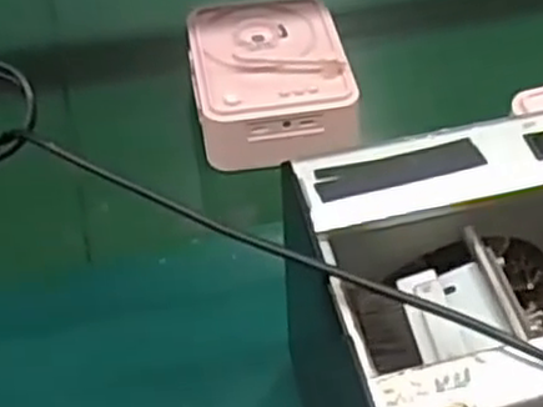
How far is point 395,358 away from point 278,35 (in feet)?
1.100

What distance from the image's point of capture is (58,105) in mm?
616

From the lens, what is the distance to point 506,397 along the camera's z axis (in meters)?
0.268

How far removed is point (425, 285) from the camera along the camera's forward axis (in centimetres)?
32.3

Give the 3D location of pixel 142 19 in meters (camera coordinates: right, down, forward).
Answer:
(-0.094, -0.136, 0.684)

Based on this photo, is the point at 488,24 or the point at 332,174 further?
the point at 488,24

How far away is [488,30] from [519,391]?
648mm

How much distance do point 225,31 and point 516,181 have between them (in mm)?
311

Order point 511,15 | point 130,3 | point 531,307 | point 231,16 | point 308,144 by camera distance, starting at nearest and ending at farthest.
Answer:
1. point 531,307
2. point 308,144
3. point 231,16
4. point 130,3
5. point 511,15

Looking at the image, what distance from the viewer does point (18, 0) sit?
70.9cm

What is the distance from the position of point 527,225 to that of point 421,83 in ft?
1.792

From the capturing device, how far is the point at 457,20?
2.826 feet

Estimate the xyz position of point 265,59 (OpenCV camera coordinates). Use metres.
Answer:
(-0.003, -0.089, 0.561)

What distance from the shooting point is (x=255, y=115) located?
0.543 m

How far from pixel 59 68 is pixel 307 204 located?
375 millimetres

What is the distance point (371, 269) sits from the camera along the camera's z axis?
1.074ft

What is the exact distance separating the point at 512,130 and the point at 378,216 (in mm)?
66

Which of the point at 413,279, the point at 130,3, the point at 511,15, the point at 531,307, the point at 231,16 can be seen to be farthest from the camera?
the point at 511,15

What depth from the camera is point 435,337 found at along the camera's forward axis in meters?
0.311

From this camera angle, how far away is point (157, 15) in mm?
687

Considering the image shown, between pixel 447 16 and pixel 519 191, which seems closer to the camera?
pixel 519 191

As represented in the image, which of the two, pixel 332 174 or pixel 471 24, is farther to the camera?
pixel 471 24

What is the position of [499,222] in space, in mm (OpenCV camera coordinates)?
(89, 7, 341)
